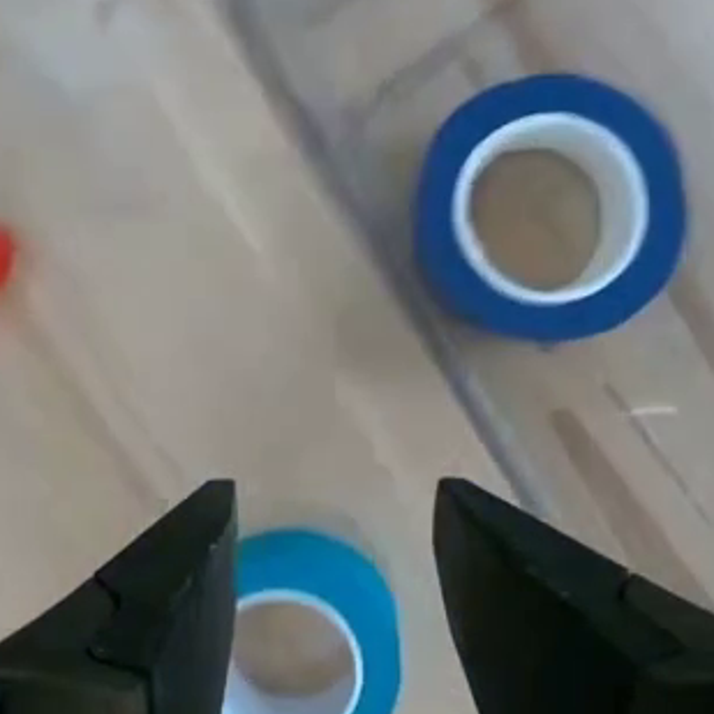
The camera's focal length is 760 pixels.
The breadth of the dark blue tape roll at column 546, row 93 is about 0.060 m.
